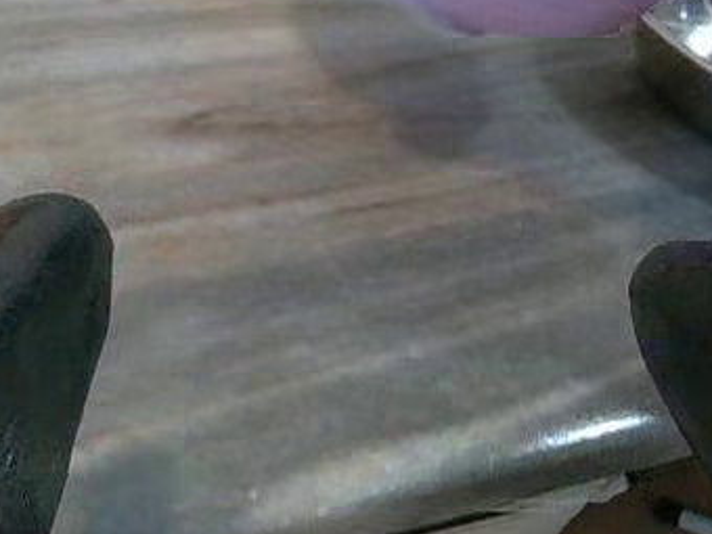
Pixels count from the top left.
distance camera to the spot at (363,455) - 15.8 centimeters
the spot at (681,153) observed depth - 26.6 centimeters
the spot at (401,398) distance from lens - 16.9 centimeters
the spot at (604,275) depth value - 21.1 centimeters
